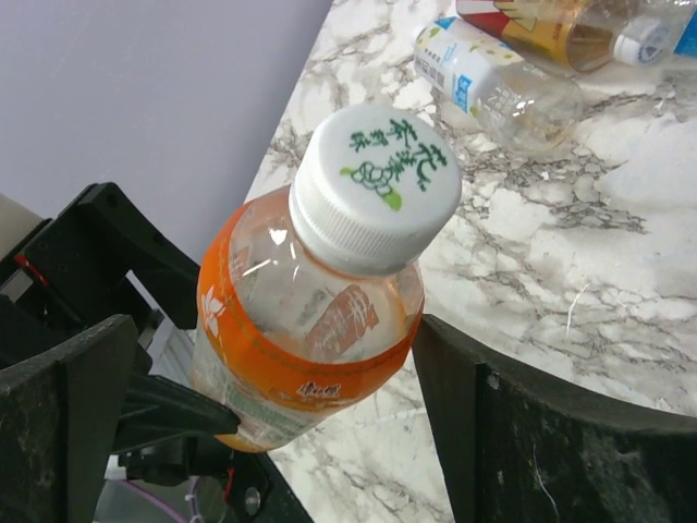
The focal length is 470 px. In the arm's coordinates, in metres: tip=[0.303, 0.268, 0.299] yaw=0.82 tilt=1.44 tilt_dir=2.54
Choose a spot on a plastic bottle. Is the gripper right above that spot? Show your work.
Plastic bottle: at (691, 27)
Where the gripper would land: (270, 323)
Error right in the picture: about 0.131 m
Error up in the picture: about 0.189 m
Picture right, in the arm's axes = (cos(yaw), sin(yaw)) = (cos(0.82), sin(0.82)) = (0.682, 0.731)
Picture up, in the arm's axes = (-sin(yaw), cos(yaw)) = (-0.731, 0.682)
Move = error right * picture right + error up * picture up = 0.131 * (0.682, 0.731) + 0.189 * (-0.731, 0.682) = (-0.049, 0.225) m
New position = tip + move = (0.303, 0.268) + (-0.049, 0.225) = (0.254, 0.493) m
Distance to move = sqrt((-0.049)^2 + 0.225^2) = 0.230 m
Lined up (within 0.02 m)? 0.230 >= 0.02, so no
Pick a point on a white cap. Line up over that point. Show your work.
White cap: at (376, 185)
Where the gripper would land: (270, 323)
Error right in the picture: about 0.068 m
Error up in the picture: about 0.000 m
Picture right, in the arm's axes = (cos(yaw), sin(yaw)) = (cos(0.82), sin(0.82)) = (0.682, 0.731)
Picture up, in the arm's axes = (-sin(yaw), cos(yaw)) = (-0.731, 0.682)
Move = error right * picture right + error up * picture up = 0.068 * (0.682, 0.731) + 0.000 * (-0.731, 0.682) = (0.046, 0.050) m
New position = tip + move = (0.303, 0.268) + (0.046, 0.050) = (0.349, 0.318) m
Distance to move = sqrt(0.046^2 + 0.050^2) = 0.068 m
Already lined up (within 0.02 m)? 0.068 >= 0.02, so no
